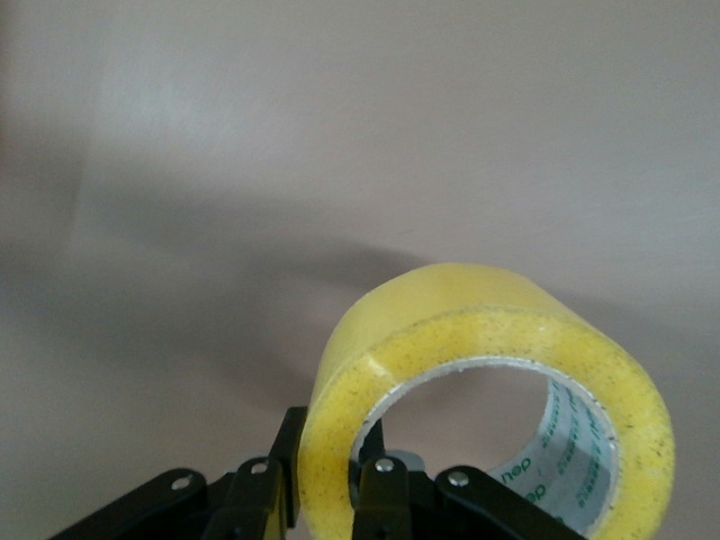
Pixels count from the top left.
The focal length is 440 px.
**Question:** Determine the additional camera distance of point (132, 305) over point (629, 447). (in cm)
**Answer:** Depth difference is 18.9 centimetres.

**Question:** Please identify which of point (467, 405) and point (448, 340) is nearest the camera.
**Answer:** Point (448, 340) is closest.

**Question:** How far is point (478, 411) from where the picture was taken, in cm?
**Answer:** Point (478, 411) sits about 27.4 centimetres away.

